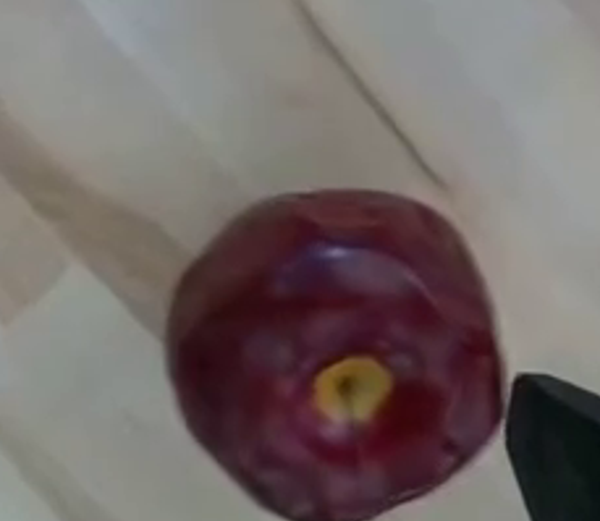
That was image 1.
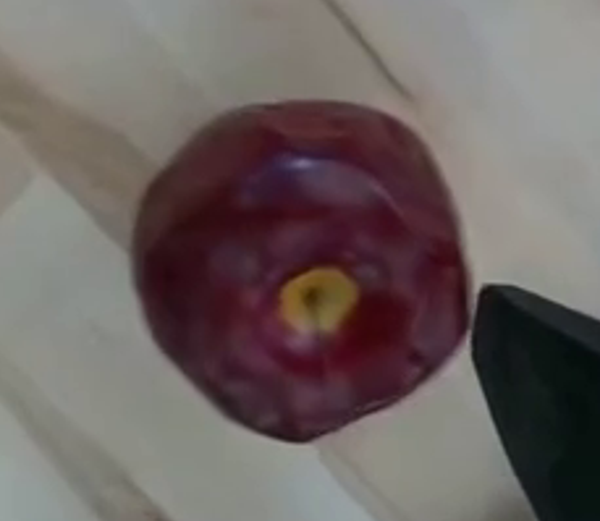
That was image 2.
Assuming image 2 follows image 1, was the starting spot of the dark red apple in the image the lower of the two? yes
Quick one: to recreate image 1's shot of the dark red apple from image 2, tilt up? yes
